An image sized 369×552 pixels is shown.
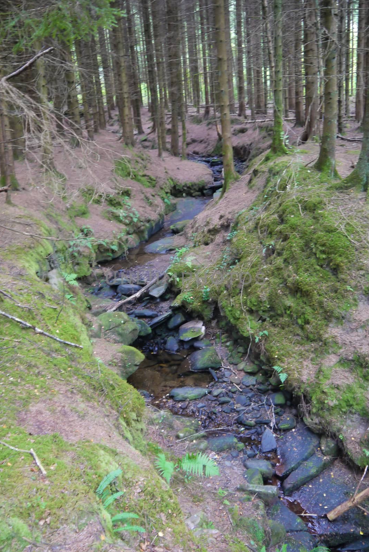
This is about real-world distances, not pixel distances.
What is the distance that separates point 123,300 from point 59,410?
6.04 meters

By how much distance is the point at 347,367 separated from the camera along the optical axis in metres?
6.23

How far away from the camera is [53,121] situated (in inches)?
208

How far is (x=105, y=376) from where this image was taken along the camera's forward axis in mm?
5111

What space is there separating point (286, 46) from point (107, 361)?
1687 cm

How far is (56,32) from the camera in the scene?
6.61 meters

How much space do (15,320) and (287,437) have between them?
176 inches

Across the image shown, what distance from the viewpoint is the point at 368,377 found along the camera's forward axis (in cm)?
594

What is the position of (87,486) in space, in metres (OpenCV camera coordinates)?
(-0.78, 1.71, 3.08)

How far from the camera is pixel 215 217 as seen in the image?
38.9ft

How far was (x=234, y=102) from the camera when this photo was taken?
93.3 ft

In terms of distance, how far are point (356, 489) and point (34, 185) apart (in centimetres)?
861

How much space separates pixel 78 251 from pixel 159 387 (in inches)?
230

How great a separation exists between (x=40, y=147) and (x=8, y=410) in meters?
3.53

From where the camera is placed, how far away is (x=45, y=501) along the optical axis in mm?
2800

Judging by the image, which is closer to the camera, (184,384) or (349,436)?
(349,436)

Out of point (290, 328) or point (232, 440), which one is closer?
point (232, 440)

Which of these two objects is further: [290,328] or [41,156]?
[41,156]

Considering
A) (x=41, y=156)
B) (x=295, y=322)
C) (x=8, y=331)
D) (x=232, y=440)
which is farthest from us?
(x=41, y=156)

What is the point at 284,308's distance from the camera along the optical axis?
25.0 feet

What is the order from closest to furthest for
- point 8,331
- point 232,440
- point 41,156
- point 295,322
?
1. point 8,331
2. point 232,440
3. point 295,322
4. point 41,156

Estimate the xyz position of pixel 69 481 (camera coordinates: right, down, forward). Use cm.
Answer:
(-92, 164, 304)

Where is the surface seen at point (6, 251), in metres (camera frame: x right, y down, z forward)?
(-3.62, -0.49, 7.76)
